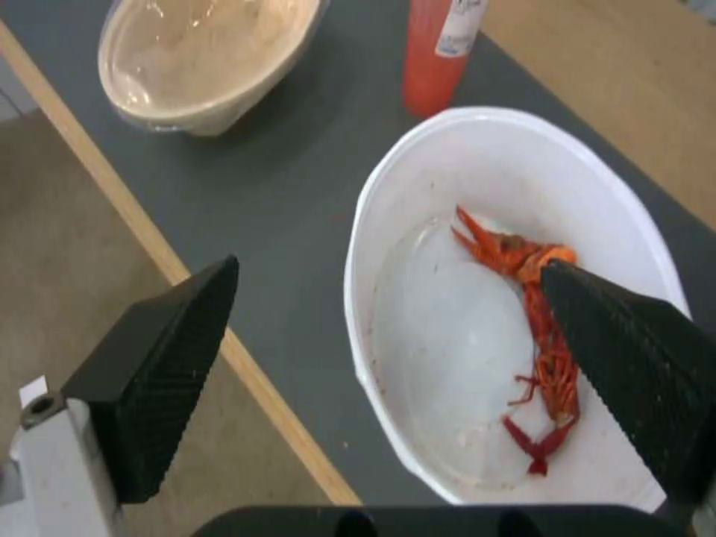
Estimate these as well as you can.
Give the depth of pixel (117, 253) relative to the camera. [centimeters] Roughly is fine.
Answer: 112 centimeters
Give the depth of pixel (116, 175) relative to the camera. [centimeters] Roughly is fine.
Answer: 34 centimeters
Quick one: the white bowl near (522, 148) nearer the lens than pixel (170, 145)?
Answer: Yes
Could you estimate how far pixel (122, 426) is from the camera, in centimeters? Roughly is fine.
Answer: 7 centimeters
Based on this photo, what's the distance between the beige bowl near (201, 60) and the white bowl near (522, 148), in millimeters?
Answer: 311 millimeters
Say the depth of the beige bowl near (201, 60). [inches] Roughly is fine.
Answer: 14 inches
